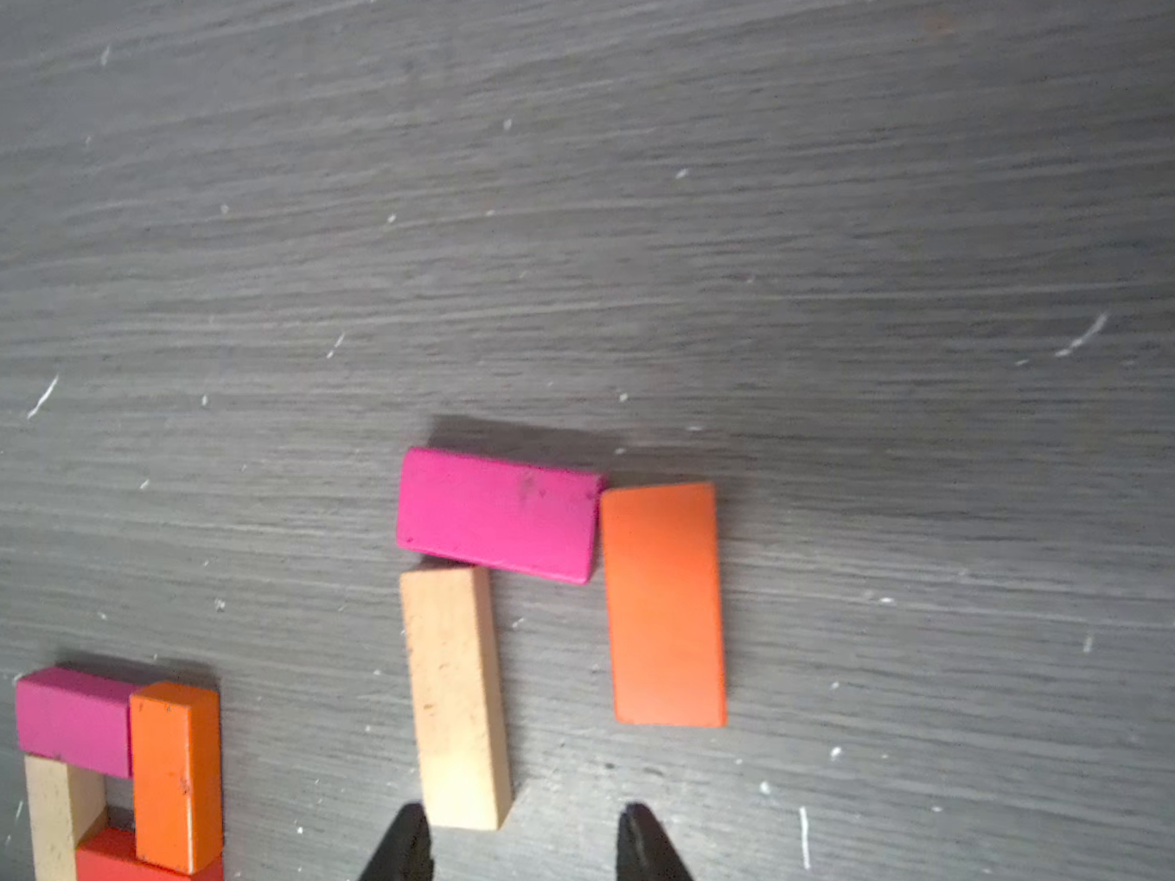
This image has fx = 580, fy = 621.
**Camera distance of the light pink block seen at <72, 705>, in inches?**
8.7

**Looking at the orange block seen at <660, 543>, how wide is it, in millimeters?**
29

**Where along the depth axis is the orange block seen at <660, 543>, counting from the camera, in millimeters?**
151

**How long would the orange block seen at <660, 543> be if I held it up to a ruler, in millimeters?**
59

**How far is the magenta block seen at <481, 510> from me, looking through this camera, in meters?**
0.166

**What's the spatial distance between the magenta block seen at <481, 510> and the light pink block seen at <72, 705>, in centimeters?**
18.5

